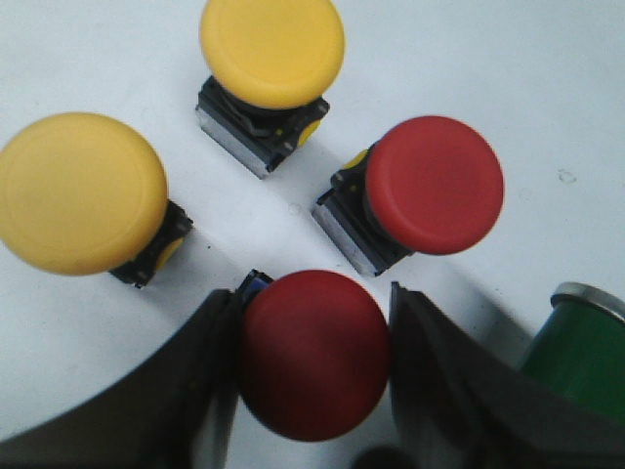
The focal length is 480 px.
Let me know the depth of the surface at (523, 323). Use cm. 21
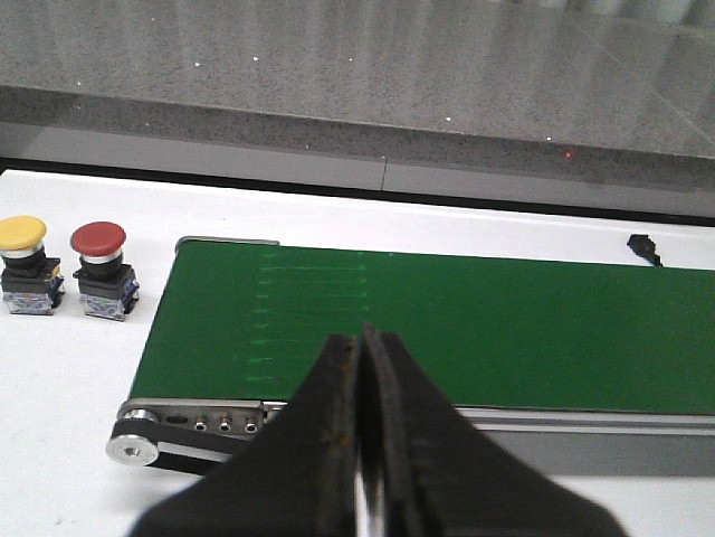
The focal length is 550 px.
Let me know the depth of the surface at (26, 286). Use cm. 43
